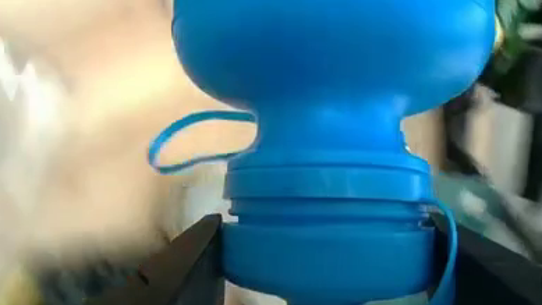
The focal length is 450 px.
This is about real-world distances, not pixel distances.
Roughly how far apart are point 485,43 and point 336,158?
3.9cm

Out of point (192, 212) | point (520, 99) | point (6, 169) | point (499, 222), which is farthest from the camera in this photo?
point (499, 222)

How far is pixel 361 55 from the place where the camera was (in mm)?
79

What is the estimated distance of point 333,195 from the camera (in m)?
0.079

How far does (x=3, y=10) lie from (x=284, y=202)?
0.997 feet

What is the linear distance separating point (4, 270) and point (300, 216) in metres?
0.353

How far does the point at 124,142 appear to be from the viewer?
38.9cm

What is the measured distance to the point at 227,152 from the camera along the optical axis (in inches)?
18.42

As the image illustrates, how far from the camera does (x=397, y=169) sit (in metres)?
0.083

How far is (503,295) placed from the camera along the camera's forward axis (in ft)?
0.233

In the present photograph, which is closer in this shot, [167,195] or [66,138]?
[66,138]

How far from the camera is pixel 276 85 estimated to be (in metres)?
0.085

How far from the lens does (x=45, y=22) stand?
32.3 cm

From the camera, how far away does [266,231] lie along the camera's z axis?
0.269ft

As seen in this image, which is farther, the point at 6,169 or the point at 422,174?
the point at 6,169

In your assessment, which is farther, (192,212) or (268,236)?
(192,212)

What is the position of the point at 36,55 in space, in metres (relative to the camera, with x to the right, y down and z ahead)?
(-0.166, -0.069, 0.325)

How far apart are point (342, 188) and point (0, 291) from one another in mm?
368

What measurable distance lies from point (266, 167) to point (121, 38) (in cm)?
31.6

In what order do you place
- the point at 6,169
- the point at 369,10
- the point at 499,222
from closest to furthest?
the point at 369,10 < the point at 6,169 < the point at 499,222

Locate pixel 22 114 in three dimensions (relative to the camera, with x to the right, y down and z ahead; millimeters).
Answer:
(-179, -27, 330)

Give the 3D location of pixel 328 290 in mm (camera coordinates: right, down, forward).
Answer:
(10, 24, 79)
